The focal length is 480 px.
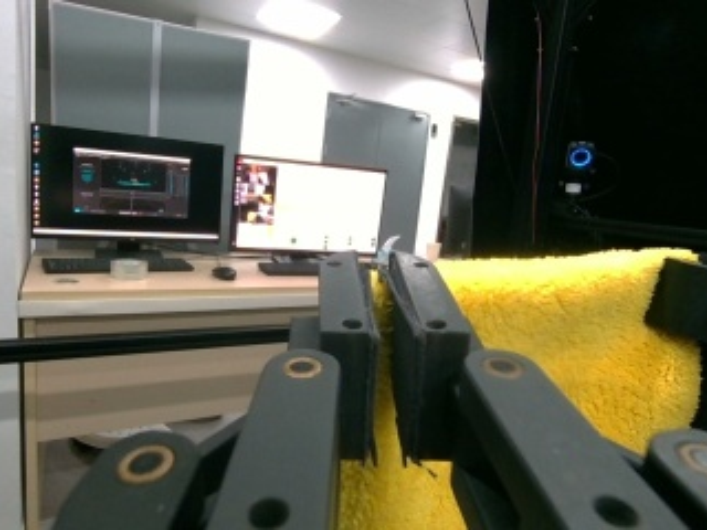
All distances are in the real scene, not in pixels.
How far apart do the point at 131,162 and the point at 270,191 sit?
0.484m

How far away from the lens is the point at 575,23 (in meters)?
1.421

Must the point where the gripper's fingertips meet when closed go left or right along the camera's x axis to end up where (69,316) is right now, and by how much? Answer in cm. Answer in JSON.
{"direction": "left", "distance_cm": 72.0}

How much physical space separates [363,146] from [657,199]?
158.68 inches

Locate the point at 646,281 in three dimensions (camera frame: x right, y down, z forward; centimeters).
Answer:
(9.7, 0.6, 16.5)

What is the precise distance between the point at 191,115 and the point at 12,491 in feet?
4.409

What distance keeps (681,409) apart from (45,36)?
1962mm

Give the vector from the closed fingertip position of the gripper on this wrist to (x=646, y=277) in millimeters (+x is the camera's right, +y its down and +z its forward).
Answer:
(94, -2, 52)

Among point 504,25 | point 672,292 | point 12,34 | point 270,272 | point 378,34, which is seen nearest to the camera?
point 672,292

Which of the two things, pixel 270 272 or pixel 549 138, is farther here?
pixel 270 272

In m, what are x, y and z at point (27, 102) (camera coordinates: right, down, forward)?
(-0.935, -0.466, 1.303)

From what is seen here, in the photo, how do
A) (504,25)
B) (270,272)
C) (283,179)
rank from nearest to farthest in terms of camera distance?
(504,25)
(270,272)
(283,179)

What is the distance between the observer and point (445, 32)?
4.491m

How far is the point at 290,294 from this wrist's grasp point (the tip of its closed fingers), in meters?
1.379

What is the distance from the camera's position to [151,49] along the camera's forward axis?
5.526 feet

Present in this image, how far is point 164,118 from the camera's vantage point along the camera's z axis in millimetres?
1755

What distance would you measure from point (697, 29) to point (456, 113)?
187.44 inches

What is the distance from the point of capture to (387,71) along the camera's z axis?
5168 mm

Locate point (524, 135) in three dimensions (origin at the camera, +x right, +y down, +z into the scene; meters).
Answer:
(0.518, -0.394, 1.487)

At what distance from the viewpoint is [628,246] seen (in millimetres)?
1391

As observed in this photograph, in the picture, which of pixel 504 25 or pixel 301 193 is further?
pixel 301 193

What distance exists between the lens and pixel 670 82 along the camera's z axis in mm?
1313

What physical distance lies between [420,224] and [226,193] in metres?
4.315

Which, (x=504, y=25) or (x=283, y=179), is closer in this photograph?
(x=504, y=25)

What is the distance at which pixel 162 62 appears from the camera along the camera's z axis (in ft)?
5.622

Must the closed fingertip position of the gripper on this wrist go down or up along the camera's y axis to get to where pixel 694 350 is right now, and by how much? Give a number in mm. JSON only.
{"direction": "down", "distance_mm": 22}

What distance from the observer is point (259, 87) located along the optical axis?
440.0cm
